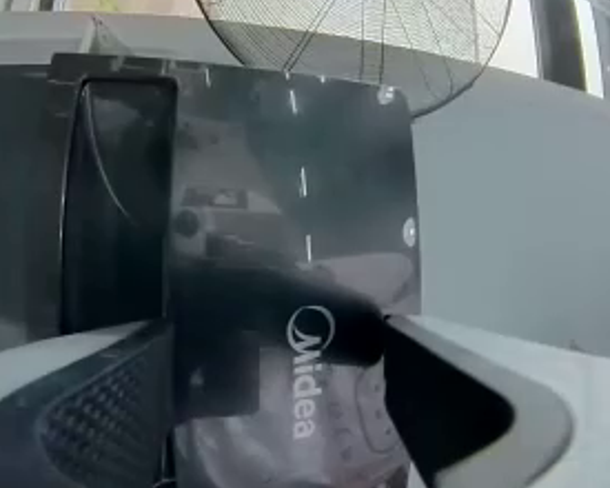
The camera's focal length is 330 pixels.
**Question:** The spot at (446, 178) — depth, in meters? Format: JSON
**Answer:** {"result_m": 1.053}

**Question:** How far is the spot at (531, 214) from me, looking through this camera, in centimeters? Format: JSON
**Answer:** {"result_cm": 120.0}

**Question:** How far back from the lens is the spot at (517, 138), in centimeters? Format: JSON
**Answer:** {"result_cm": 111.8}

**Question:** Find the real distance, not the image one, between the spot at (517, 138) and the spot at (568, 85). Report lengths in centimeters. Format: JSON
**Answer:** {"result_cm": 95.3}

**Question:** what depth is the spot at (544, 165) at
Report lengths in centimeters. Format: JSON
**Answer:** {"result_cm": 118.3}

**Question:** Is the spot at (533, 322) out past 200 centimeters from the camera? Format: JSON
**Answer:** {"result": false}

